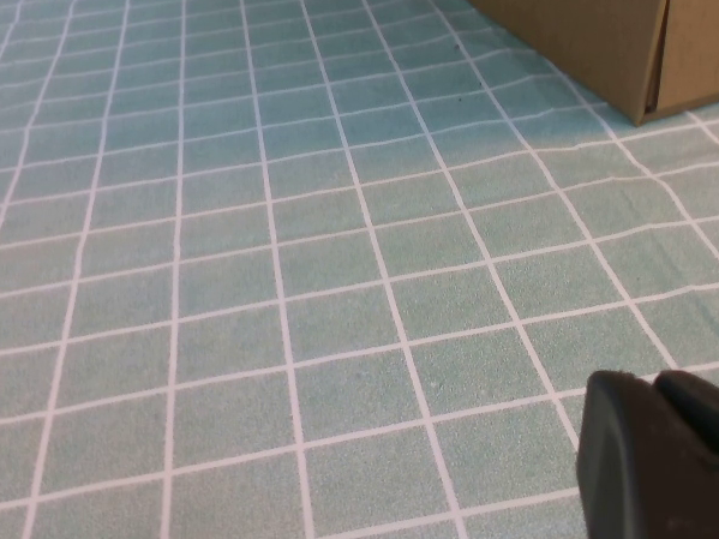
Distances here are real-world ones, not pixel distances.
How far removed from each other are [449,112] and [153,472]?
0.256m

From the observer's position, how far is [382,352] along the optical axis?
0.285 metres

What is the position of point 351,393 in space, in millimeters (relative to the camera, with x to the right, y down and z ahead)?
(-3, 46, 271)

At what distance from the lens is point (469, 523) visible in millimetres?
227

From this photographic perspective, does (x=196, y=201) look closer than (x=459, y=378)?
No

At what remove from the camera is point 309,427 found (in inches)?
10.29

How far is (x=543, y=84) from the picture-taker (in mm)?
426

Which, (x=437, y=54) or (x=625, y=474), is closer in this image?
(x=625, y=474)

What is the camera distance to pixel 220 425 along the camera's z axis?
10.50 inches

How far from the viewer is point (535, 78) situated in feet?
1.417

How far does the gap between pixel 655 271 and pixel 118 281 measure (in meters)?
0.234

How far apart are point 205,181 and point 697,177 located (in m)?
0.245

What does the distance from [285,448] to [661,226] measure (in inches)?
7.52

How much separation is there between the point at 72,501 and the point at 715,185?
301mm

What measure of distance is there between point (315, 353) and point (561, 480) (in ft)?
0.341

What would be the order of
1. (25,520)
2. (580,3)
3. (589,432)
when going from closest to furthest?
(589,432) < (25,520) < (580,3)

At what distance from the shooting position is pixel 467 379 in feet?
0.885

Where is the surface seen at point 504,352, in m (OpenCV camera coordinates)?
(0.055, 0.032, 0.278)

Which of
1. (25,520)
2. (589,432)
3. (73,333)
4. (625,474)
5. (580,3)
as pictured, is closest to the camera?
(625,474)

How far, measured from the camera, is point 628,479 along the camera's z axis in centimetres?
8.8

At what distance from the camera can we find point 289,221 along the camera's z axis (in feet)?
1.164

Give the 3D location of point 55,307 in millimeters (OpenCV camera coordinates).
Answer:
(-134, 17, 326)

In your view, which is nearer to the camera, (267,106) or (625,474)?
(625,474)
